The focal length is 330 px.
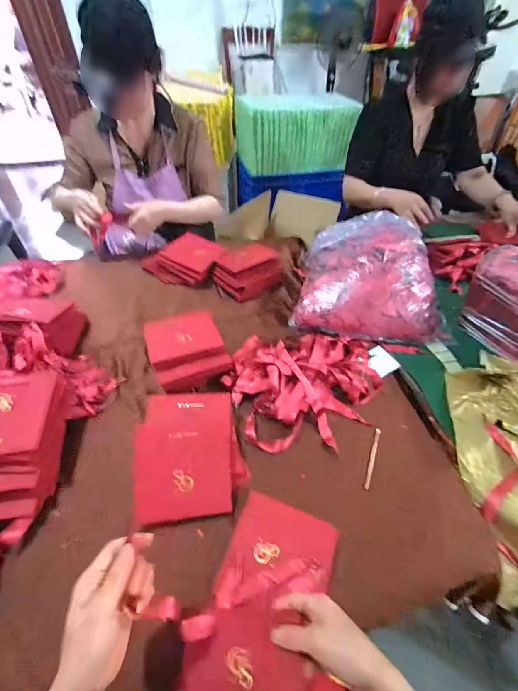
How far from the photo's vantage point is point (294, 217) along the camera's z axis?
1.80 metres

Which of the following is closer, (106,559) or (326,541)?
(106,559)

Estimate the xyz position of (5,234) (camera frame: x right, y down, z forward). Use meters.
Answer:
(-1.094, -0.477, 1.411)

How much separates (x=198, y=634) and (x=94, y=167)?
123.6 cm

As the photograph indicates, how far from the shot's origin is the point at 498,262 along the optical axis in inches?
28.99

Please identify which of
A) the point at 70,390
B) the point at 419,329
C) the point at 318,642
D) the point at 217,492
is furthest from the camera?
the point at 419,329

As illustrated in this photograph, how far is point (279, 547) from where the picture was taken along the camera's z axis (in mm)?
464

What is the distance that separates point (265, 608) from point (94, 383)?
47.4 cm

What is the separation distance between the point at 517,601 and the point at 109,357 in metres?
0.86

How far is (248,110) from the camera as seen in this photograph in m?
1.76

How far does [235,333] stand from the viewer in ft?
2.53

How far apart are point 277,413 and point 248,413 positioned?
0.06m

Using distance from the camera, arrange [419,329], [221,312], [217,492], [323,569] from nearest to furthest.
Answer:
1. [323,569]
2. [217,492]
3. [419,329]
4. [221,312]

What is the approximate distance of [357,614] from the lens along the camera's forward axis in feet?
1.48

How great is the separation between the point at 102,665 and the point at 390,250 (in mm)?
846

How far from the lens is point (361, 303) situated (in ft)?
2.42

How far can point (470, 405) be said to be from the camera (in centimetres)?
65.6

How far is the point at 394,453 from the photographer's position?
0.58 metres

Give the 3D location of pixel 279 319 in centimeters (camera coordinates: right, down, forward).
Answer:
(5.1, -6.2, 80.0)

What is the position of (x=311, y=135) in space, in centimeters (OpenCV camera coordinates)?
(30.1, -119.2, 186.3)

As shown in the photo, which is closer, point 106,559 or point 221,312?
point 106,559

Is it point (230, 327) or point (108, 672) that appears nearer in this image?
point (108, 672)

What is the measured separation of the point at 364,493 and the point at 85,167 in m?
1.22
